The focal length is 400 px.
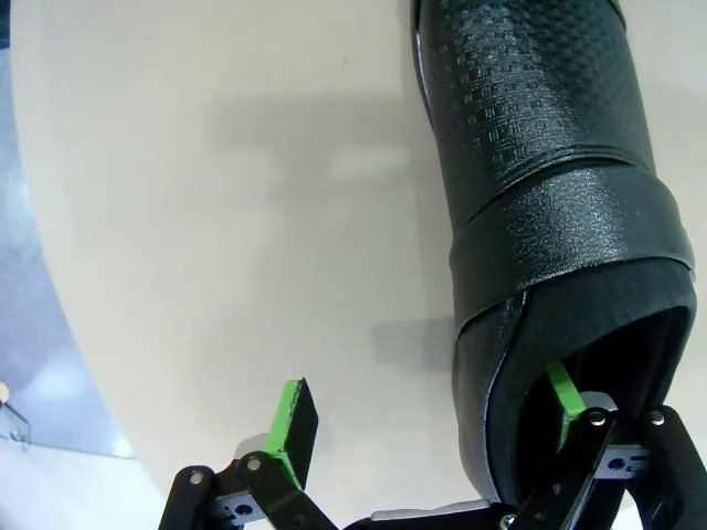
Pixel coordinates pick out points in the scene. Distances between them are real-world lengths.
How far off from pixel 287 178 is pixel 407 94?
59mm

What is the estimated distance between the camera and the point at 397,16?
0.14m

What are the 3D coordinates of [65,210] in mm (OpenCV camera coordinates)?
(-144, -30, 161)

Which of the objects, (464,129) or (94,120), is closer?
(464,129)

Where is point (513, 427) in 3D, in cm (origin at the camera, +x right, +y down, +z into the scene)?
(4.4, 4.4, 10.0)

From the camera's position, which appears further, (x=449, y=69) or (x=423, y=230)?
(x=423, y=230)

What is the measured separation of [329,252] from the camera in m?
0.17

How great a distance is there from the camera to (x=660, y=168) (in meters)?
0.16

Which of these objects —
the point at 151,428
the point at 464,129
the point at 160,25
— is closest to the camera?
the point at 464,129

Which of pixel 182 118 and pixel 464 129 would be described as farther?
pixel 182 118

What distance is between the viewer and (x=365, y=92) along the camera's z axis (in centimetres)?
14.7

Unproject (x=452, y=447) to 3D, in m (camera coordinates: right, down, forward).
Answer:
(0.058, 0.106, 0.220)

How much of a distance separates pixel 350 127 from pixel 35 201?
0.17 m

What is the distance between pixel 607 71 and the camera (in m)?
0.09

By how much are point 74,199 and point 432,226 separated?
0.17 metres

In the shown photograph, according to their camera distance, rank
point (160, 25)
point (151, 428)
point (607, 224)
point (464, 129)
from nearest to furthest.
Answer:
point (607, 224)
point (464, 129)
point (160, 25)
point (151, 428)

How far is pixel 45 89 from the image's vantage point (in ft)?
0.45

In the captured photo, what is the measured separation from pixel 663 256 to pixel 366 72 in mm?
123

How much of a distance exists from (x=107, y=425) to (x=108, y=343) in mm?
1714

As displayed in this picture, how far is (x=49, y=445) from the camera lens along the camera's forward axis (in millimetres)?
1542

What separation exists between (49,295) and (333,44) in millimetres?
1573

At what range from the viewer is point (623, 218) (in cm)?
7.3

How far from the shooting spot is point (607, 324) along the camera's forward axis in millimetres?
70
